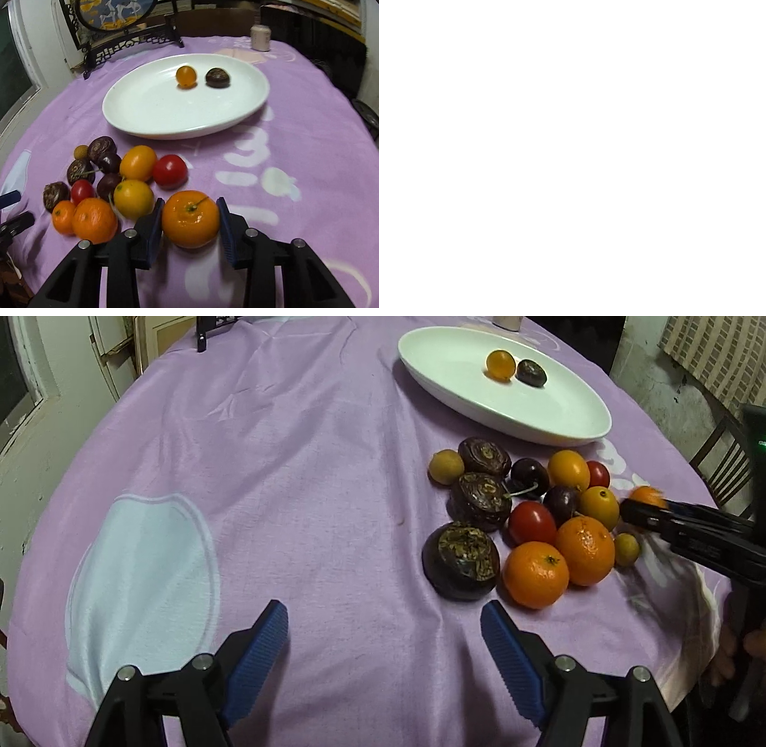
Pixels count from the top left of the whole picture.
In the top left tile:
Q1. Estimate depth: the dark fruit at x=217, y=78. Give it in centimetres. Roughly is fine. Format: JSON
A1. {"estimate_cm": 24}

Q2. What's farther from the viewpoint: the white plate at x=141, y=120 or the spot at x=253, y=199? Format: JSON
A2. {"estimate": "white plate at x=141, y=120"}

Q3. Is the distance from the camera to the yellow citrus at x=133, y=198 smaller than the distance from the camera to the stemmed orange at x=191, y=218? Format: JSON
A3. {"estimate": false}

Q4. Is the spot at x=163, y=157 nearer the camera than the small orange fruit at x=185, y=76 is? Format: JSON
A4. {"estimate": true}

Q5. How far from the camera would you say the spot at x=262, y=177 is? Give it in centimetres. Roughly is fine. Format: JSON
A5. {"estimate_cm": 15}

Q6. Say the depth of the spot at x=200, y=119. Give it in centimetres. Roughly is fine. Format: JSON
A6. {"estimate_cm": 20}

